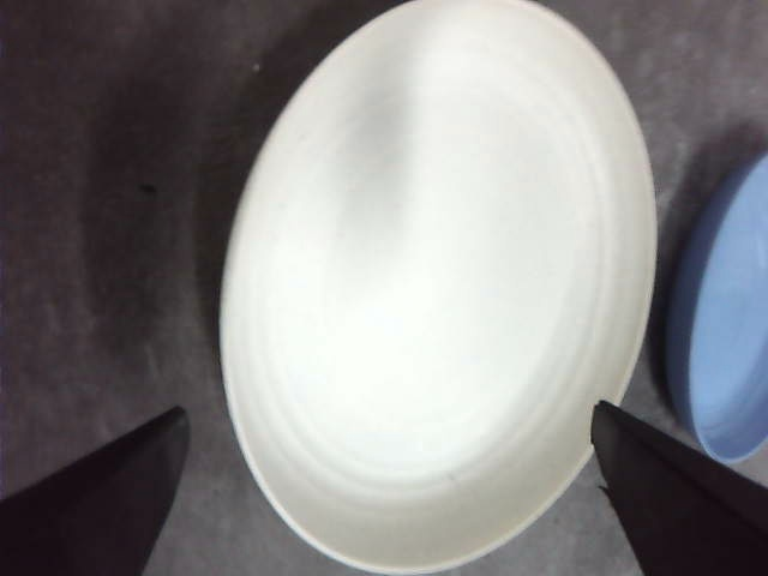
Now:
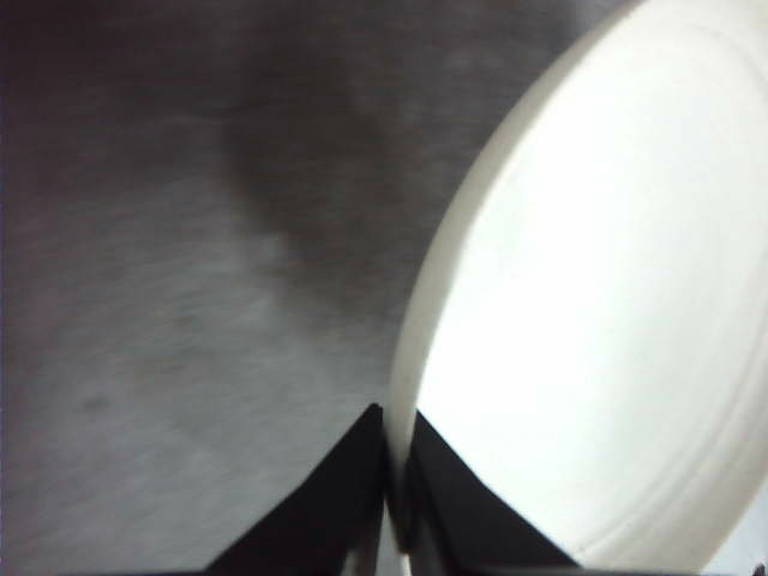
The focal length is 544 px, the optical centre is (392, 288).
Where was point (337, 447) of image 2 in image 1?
on the gripper
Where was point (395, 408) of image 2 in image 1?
moved
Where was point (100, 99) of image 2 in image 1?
out of view
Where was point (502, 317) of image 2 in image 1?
out of view
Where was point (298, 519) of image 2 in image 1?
on the gripper
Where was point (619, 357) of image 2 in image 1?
out of view
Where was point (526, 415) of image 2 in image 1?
out of view
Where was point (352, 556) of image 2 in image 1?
on the gripper
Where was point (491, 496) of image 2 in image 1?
on the gripper
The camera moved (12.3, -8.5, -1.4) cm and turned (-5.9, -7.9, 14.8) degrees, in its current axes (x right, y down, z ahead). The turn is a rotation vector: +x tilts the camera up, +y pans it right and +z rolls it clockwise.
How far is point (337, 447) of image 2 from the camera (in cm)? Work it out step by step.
Match in image 1: it moves with the camera, so can't triangulate
Estimated depth ≈ 10.1 cm
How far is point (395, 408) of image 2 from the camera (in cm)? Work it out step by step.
Match in image 1: it moved, so can't triangulate
Estimated depth ≈ 10.2 cm
